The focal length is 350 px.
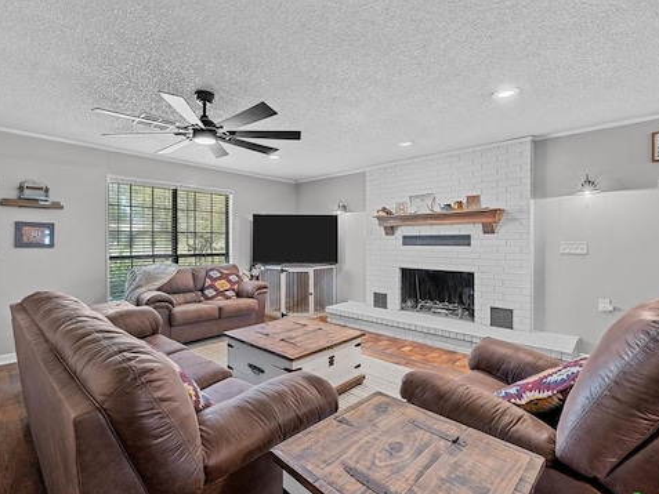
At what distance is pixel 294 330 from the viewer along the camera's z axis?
309 centimetres

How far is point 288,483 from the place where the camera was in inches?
42.2

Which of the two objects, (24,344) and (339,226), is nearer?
(24,344)

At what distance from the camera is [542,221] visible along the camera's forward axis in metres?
4.17

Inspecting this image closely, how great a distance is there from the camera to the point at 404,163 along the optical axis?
5.21 m

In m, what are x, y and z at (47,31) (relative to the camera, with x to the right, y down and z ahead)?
(-1.56, -1.20, 1.79)

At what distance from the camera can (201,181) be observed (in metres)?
5.28

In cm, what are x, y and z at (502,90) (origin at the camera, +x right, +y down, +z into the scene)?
(131, -121, 277)

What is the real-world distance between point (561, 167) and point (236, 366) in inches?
156

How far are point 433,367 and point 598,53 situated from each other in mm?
2869

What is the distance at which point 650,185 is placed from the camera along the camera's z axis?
3.54 meters

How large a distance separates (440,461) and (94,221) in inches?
177

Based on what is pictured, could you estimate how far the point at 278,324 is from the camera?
127 inches

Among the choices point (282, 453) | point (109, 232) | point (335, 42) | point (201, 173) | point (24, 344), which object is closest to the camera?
point (282, 453)

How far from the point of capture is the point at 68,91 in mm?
2547

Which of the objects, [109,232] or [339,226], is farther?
[339,226]

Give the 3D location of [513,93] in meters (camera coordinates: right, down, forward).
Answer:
(1.42, -1.21, 2.83)

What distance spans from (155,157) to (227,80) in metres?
2.75

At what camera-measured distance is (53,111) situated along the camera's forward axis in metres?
2.93

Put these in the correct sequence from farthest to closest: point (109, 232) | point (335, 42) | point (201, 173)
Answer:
1. point (201, 173)
2. point (109, 232)
3. point (335, 42)

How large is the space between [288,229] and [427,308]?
256 centimetres

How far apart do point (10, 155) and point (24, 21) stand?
8.11ft
